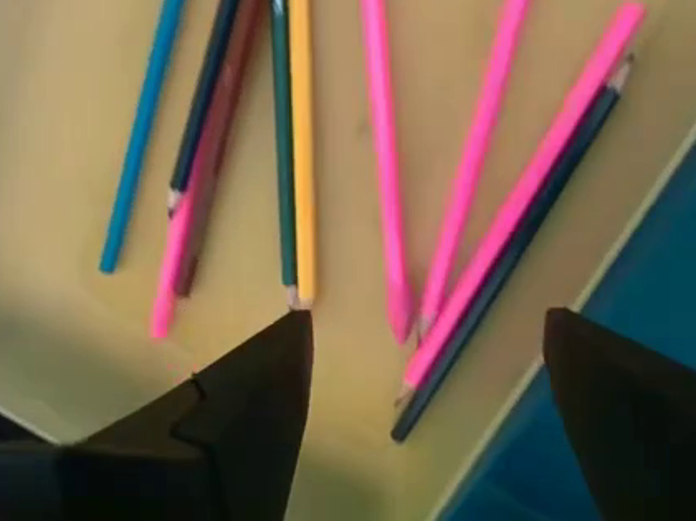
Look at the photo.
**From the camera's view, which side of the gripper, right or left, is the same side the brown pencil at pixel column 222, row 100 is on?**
left

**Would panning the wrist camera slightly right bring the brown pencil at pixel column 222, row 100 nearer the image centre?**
no

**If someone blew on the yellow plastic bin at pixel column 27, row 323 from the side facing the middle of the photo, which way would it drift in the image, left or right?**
left

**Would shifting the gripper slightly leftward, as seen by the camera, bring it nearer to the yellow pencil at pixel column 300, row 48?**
yes

